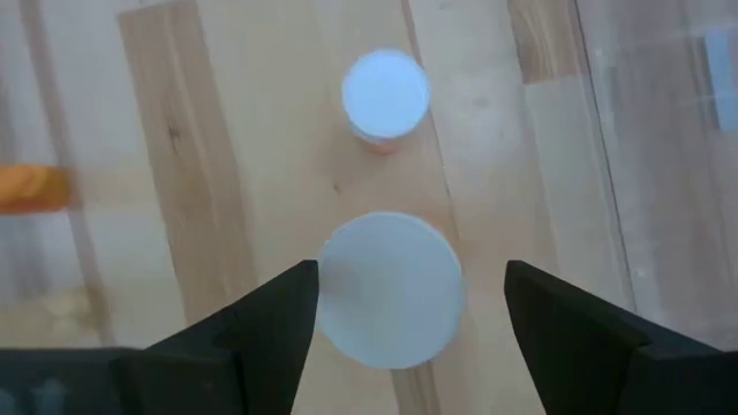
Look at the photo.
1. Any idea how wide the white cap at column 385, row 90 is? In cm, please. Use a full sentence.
A grasp on the white cap at column 385, row 90 requires a jaw opening of about 3 cm.
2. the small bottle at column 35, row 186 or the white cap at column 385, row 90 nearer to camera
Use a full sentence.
For the small bottle at column 35, row 186 versus the white cap at column 385, row 90, closer to the camera is the white cap.
